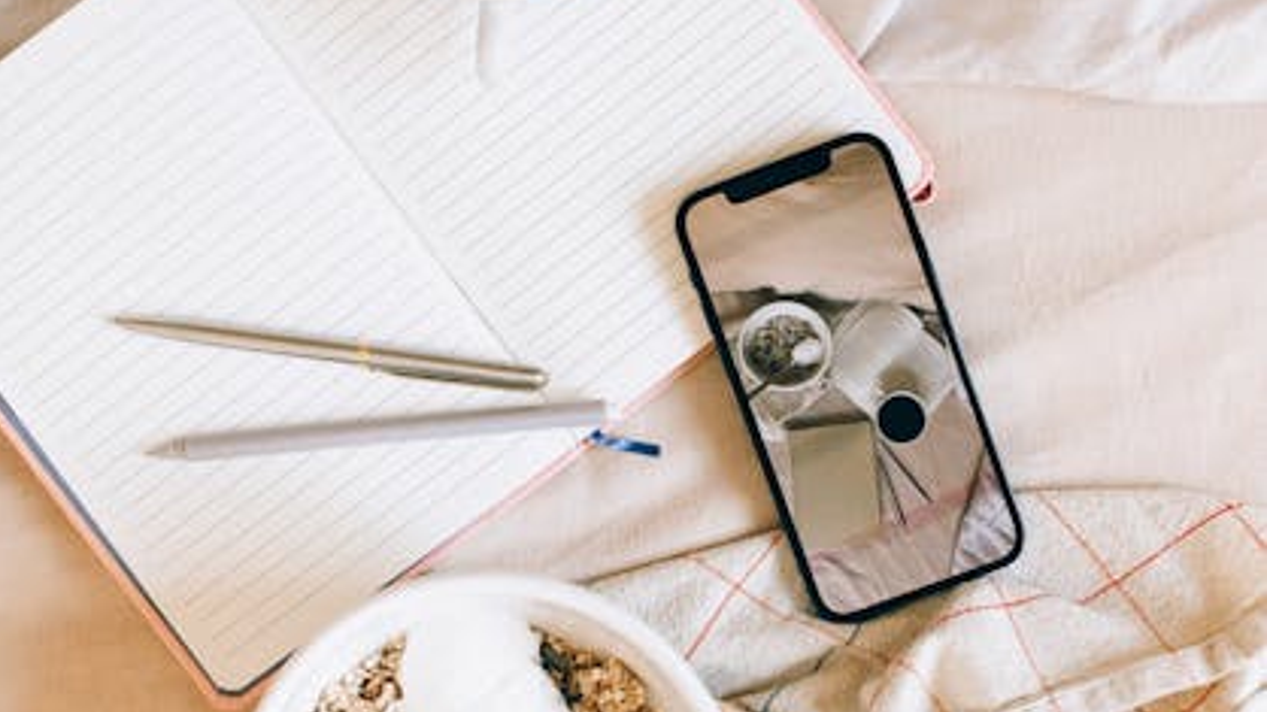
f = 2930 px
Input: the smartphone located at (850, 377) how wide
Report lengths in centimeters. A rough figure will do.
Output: Something like 7 cm.
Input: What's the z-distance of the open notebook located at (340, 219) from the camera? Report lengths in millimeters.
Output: I'd say 929 mm.
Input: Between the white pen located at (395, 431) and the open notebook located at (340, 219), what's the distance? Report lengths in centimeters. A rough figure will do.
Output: They're about 7 cm apart.
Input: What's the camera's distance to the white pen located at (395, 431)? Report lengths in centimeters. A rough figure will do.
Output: Somewhere near 92 cm.
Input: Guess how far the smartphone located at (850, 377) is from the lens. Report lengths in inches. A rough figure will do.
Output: Somewhere near 37 in.
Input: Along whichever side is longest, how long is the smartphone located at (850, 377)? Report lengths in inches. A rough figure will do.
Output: It comes to about 6 in.
